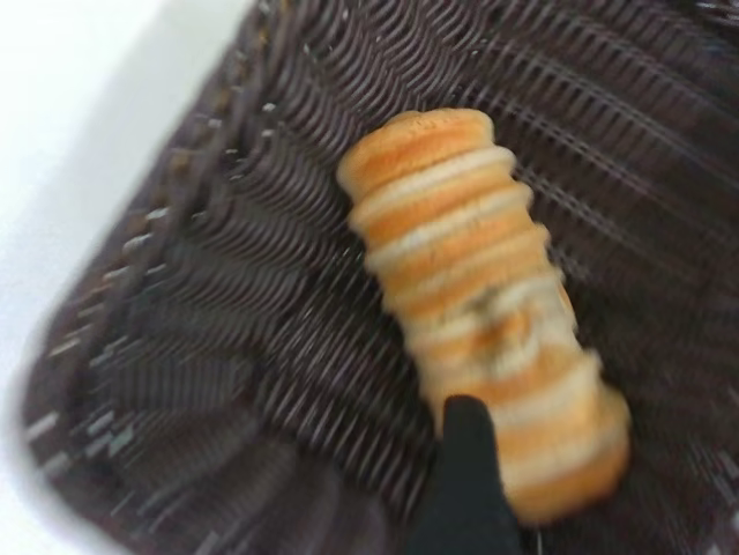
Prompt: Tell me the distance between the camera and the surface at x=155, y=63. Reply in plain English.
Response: Close to 0.32 m.

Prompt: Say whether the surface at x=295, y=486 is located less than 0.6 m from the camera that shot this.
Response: yes

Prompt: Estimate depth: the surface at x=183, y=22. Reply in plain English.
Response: It's 0.32 m away.

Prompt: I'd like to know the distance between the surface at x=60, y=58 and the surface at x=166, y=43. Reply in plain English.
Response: 0.05 m or so.

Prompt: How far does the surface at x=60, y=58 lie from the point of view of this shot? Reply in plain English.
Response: The camera is 0.32 m from the surface at x=60, y=58.

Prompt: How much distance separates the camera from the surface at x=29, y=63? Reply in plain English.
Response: Looks like 0.32 m.

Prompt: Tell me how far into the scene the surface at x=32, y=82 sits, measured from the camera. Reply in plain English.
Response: 0.32 m, roughly.

